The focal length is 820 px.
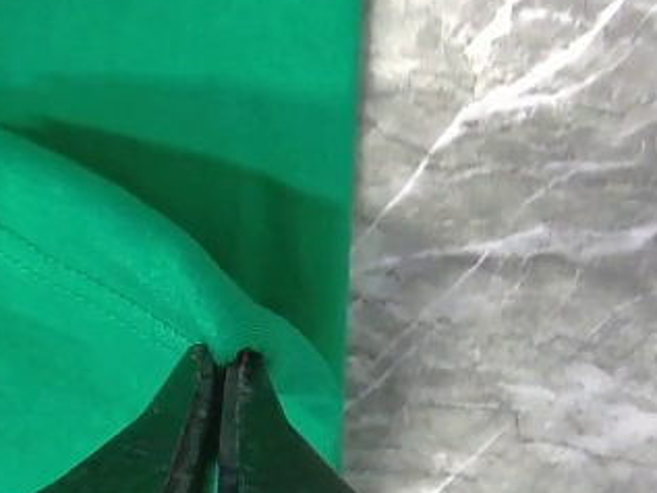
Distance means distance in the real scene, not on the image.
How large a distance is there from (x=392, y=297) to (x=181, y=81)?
7.5 centimetres

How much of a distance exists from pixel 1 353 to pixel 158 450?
14.9 centimetres

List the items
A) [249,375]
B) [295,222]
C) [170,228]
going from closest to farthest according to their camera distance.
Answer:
[249,375], [170,228], [295,222]

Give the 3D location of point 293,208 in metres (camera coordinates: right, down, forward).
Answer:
(-0.009, -0.009, 0.198)

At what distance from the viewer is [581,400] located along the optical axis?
8.28 inches

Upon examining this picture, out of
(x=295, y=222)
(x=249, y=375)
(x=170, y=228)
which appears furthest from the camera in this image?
(x=295, y=222)

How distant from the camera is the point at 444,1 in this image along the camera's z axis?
0.182 m

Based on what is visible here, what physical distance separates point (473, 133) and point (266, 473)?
122mm

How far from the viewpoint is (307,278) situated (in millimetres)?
204

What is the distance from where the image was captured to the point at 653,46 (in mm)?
177

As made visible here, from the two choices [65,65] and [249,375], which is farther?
[65,65]

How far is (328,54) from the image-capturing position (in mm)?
184

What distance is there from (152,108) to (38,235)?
41 millimetres

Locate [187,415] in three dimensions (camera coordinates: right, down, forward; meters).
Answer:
(-0.019, 0.022, 0.105)

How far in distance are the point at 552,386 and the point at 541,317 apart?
1.9 cm

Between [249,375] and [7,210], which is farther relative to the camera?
[7,210]

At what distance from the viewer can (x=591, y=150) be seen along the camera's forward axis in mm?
188

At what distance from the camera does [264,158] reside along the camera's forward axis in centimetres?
19.5

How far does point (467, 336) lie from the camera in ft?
0.689

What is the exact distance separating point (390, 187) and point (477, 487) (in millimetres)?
89

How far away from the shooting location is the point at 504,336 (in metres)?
0.208

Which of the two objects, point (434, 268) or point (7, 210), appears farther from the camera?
point (434, 268)

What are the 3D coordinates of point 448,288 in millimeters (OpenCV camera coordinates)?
(29, 11, 206)
